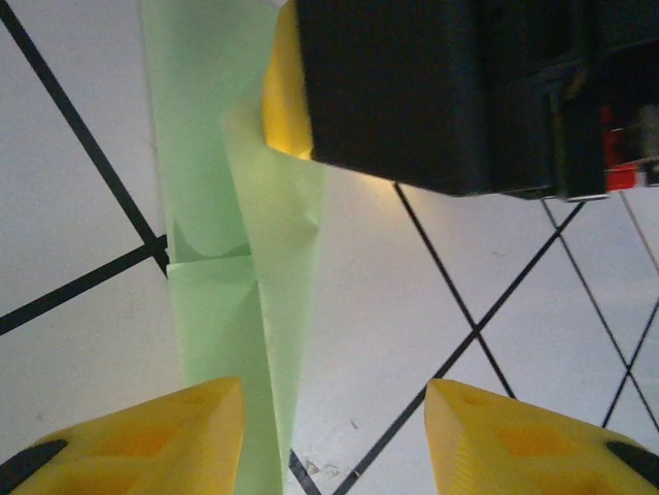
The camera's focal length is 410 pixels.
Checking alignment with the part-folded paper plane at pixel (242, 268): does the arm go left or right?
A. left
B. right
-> A
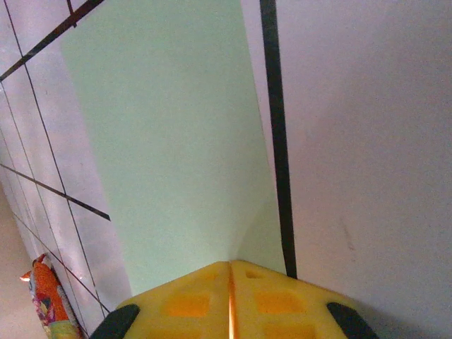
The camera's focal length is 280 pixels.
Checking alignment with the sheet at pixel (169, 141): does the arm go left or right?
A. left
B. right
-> A
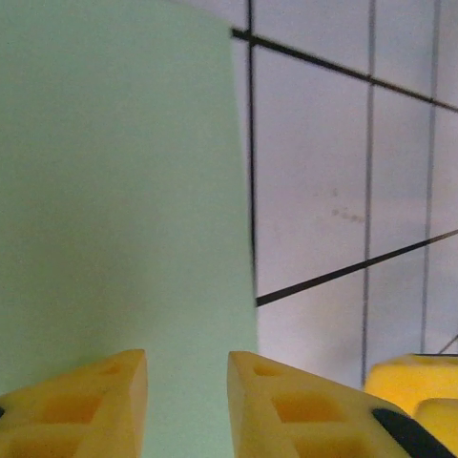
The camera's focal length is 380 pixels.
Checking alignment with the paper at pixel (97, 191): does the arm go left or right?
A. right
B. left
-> B
